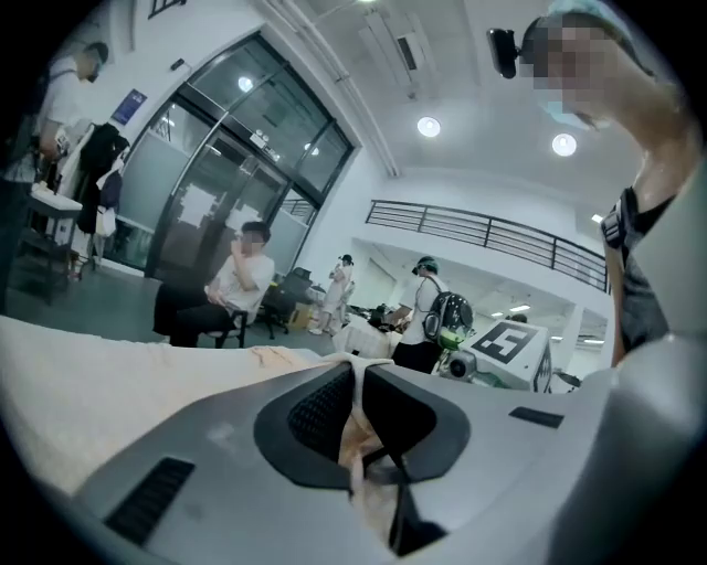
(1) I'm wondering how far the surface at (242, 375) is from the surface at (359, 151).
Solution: 4.65 m.
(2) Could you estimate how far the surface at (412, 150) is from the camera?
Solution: 3.47 m.
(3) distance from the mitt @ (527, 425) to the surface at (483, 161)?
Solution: Not visible.
